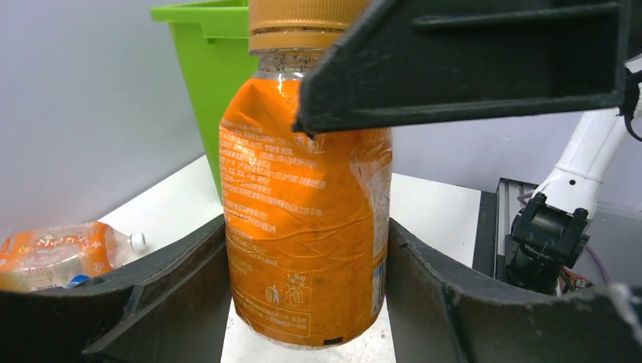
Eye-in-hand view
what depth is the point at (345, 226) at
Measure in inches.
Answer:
Approx. 3.8 inches.
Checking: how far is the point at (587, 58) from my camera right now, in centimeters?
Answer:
Approx. 8.1 centimeters.
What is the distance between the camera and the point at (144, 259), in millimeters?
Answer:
Approx. 92 millimeters.
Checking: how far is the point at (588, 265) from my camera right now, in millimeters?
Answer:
Approx. 540 millimeters.
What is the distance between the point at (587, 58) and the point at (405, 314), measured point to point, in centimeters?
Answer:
Approx. 8.6 centimeters.
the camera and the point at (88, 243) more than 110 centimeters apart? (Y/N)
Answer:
N.
